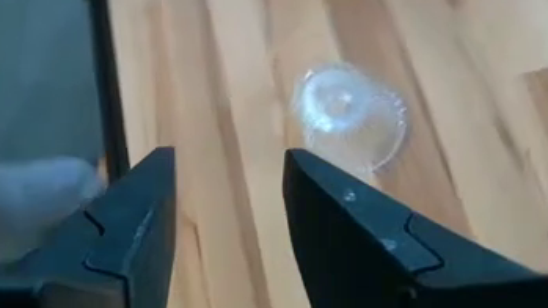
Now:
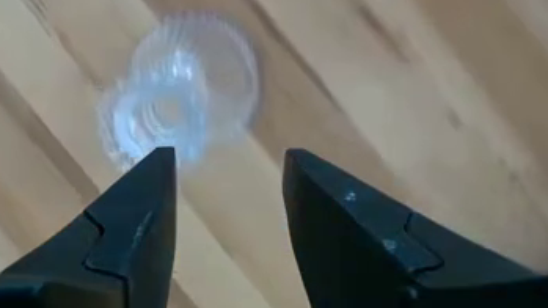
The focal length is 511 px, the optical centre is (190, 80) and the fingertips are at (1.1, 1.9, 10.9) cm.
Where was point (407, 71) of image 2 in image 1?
[523, 185]
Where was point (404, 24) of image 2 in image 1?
[532, 149]
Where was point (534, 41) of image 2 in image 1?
out of view
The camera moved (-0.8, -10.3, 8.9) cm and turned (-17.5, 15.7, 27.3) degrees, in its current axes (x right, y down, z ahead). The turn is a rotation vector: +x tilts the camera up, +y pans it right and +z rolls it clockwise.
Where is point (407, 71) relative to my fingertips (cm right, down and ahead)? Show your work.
Match in image 1: (523, 185)
Lens distortion: small
Corrected for the turn = (523, 185) rotated by (17.5, -15.7, -27.3) degrees = (334, -88)
Disparity in y = -88 - 71 = -159 px
Pixels from centre = -88 - 80 = -168 px
Depth = (focal length * move down - pixels from centre * move ahead) / disparity = (511 * (-10.3) - (-168) * 8.9) / (-159) = (-5263.3 - (-1495.2)) / (-159) = -3768.1 / (-159) = 23.7 cm
Right of the camera = (x - centre x) * depth / focal length = (407 - 190) * 23.7 / 511 = 10.1 cm
Down from the camera = (y - centre y) * depth / focal length = (71 - 80) * 23.7 / 511 = -0.4 cm
Offset = (right, down, depth) - fingertips = (10.1, -0.4, 23.7) - (1.1, 1.9, 10.9) = (9.0, -2.3, 12.8) cm
Would the fingertips close on that exact spot? no
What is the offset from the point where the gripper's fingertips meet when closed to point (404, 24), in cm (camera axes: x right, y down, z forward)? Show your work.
Match in image 1: (532, 149)
Lens distortion: small
Corrected for the turn = (532, 149) rotated by (17.5, -15.7, -27.3) degrees = (330, -123)
Disparity in y = -123 - 24 = -147 px
Pixels from centre = -123 - 80 = -203 px
Depth = (focal length * move down - pixels from centre * move ahead) / disparity = (511 * (-10.3) - (-203) * 8.9) / (-147) = (-5263.3 - (-1806.7)) / (-147) = -3456.6 / (-147) = 23.5 cm
Right of the camera = (x - centre x) * depth / focal length = (404 - 190) * 23.5 / 511 = 9.8 cm
Down from the camera = (y - centre y) * depth / focal length = (24 - 80) * 23.5 / 511 = -2.6 cm
Offset = (right, down, depth) - fingertips = (9.8, -2.6, 23.5) - (1.1, 1.9, 10.9) = (8.7, -4.5, 12.6) cm
Would the fingertips close on that exact spot? no
